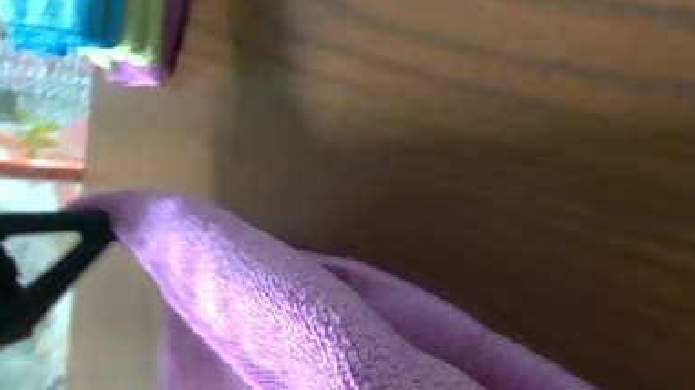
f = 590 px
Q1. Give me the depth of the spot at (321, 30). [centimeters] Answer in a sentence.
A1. I'd estimate 27.1 cm.

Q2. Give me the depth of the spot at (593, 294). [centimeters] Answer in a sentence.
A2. I'd estimate 14.5 cm.

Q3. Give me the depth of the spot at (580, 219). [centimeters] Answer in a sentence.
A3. I'd estimate 14.9 cm.

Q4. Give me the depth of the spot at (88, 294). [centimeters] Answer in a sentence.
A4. I'd estimate 73.5 cm.

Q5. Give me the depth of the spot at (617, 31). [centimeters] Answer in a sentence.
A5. I'd estimate 14.5 cm.

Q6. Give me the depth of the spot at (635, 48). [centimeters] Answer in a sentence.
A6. I'd estimate 14.1 cm.

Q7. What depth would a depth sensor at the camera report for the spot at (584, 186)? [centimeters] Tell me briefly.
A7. Maybe 14.9 cm.

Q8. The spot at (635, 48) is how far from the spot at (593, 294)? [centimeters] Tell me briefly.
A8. 6.0 cm or so.

